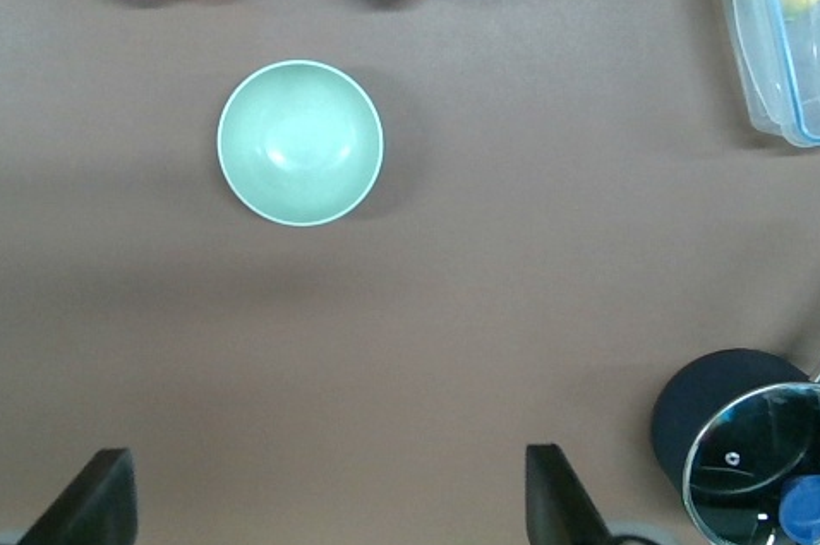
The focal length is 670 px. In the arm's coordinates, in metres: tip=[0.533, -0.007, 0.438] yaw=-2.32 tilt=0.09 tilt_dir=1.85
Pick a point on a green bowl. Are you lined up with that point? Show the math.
Green bowl: at (301, 134)
Going straight down, the gripper lands at: (382, 185)
Offset right in the image ≈ -0.071 m
Offset up in the image ≈ 0.047 m
Image right, in the arm's axes = (cos(yaw), sin(yaw)) = (cos(-2.32), sin(-2.32)) = (-0.681, -0.732)
Image up, in the arm's axes = (-sin(yaw), cos(yaw)) = (0.732, -0.681)
Move = offset right × image right + offset up × image up = -0.071 × (-0.681, -0.732) + 0.047 × (0.732, -0.681) = (0.083, 0.020) m
Goal = tip + move = (0.533, -0.007) + (0.083, 0.020) = (0.616, 0.013) m
Distance to move = √(0.083² + 0.020²) = 0.085 m
Lined up (within 0.02 m)? 0.085 ≥ 0.02, so no
